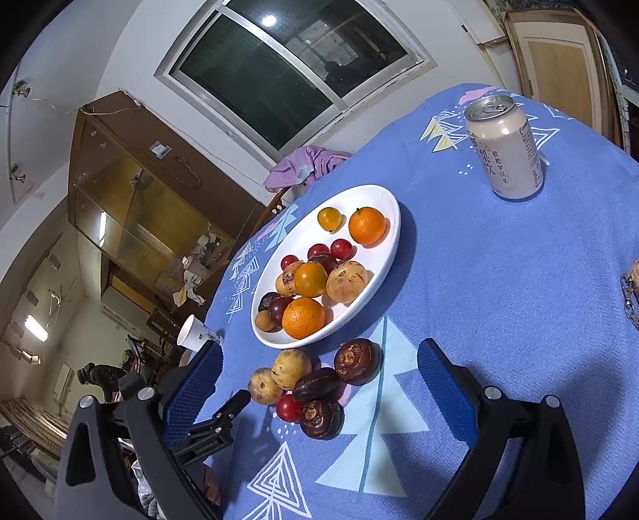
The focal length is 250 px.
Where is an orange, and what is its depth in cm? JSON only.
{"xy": [304, 317], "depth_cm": 24.7}
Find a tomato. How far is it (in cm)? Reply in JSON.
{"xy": [287, 409], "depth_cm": 21.4}
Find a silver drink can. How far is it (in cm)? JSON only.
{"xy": [498, 127], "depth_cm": 13.3}
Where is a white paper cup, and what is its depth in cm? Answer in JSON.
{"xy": [194, 335], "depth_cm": 43.0}
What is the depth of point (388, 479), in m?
0.128
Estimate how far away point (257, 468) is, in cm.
21.2
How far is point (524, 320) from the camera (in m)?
0.128
